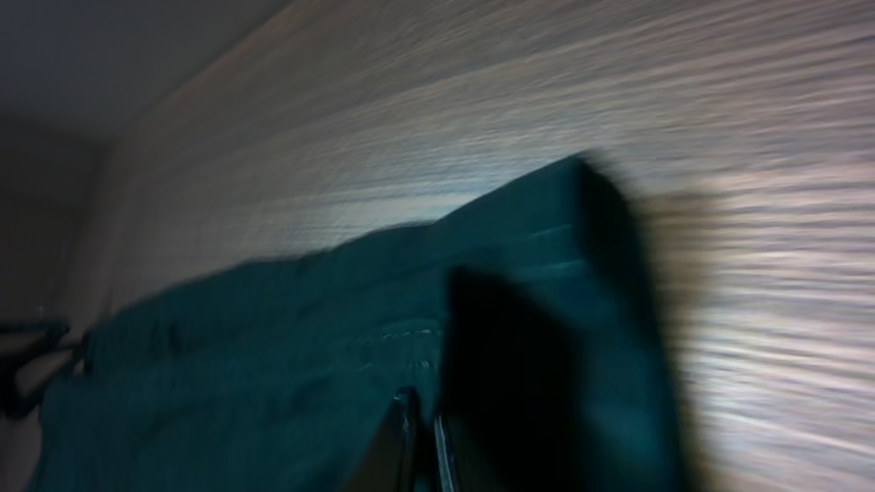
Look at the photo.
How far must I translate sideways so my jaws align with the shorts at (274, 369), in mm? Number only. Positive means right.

-64

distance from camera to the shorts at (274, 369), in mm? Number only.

177

